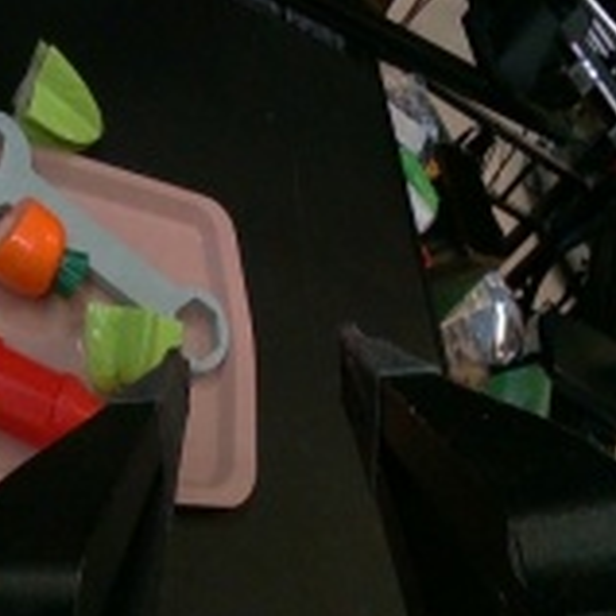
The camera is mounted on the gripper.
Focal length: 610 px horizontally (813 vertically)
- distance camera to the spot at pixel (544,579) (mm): 74
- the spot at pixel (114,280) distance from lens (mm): 318
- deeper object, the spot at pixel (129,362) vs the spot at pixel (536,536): spot at pixel (129,362)
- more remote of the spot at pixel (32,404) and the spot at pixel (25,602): spot at pixel (32,404)
